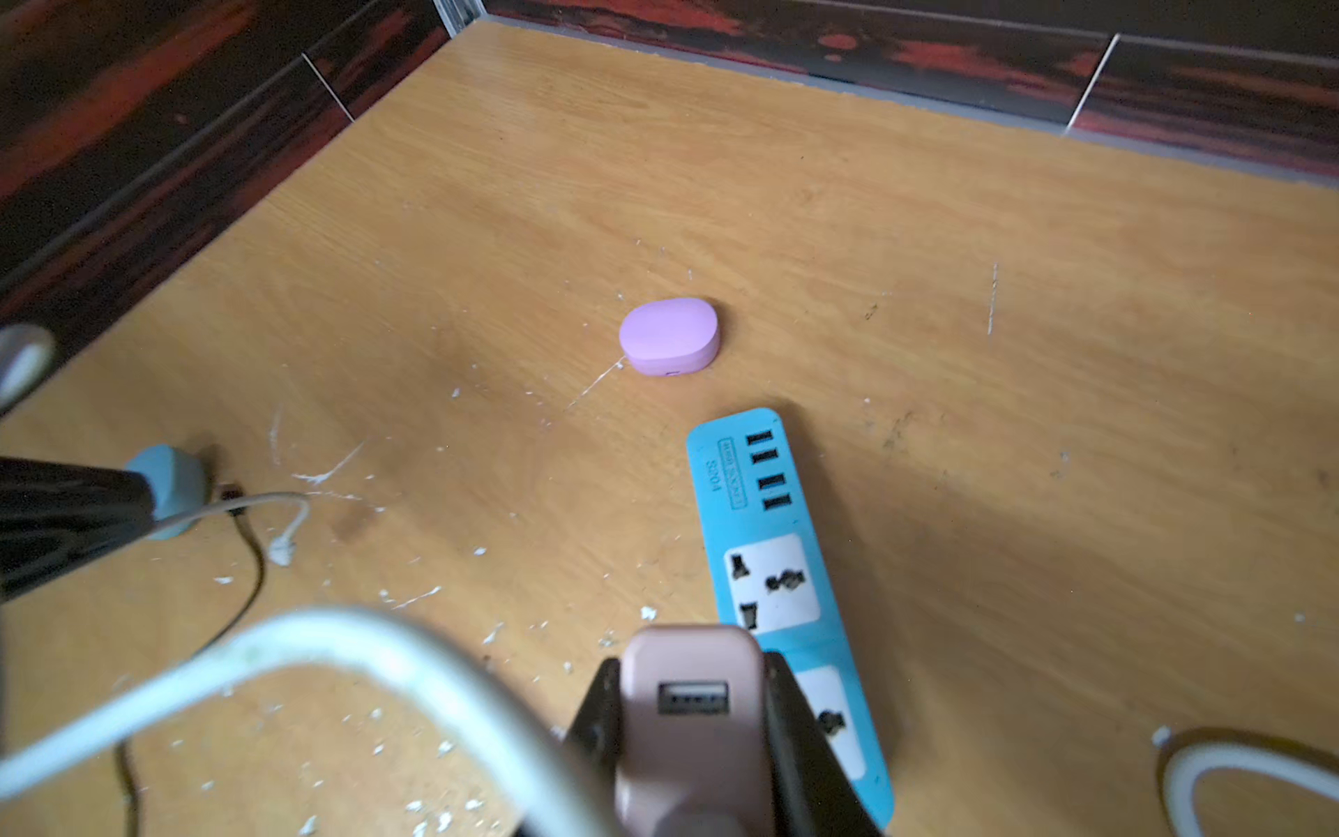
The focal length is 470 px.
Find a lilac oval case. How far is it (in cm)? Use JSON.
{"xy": [671, 329], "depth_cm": 27.8}
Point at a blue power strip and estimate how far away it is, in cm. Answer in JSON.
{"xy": [769, 573], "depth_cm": 20.1}
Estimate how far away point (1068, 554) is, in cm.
21.2
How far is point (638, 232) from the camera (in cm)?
35.8
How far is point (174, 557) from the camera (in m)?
0.298
